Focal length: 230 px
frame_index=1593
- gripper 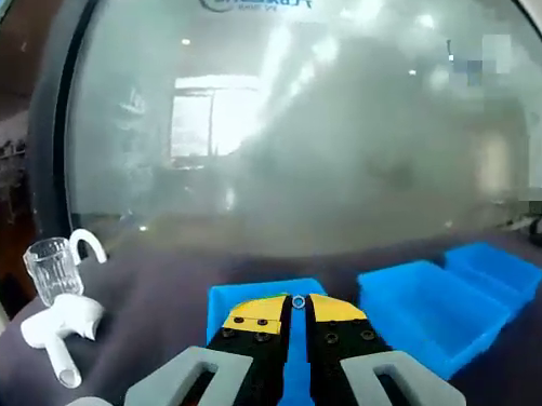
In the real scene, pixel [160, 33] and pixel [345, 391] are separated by 52.5 centimeters, point to point.
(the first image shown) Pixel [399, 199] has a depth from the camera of 45.6 centimeters.
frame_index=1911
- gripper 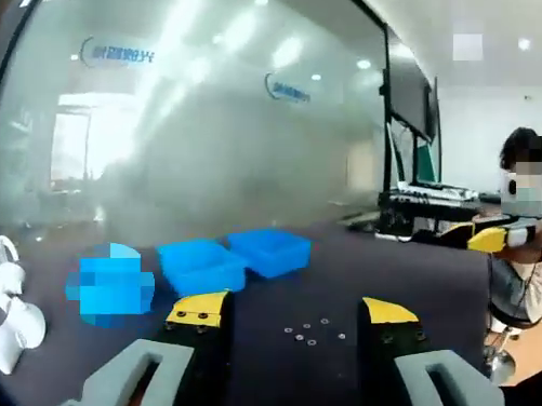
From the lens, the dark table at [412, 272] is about 38.6 centimeters away.
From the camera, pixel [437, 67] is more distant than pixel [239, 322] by 168.7 centimeters.
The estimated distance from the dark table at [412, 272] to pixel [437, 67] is 303.1 centimeters.
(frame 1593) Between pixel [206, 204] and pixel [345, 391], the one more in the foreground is pixel [345, 391].
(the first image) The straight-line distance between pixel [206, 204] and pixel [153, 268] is 15.2 centimeters.
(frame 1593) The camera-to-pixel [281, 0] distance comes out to 32.8 centimeters.
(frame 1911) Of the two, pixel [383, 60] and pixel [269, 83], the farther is pixel [383, 60].
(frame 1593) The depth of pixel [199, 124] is 37.4 centimeters.
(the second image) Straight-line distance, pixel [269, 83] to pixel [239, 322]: 76.8 centimeters.
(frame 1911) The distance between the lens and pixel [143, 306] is 26.6 centimeters.
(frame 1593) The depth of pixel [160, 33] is 31.7 centimeters.
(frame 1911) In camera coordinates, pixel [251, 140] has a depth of 75.5 centimeters.
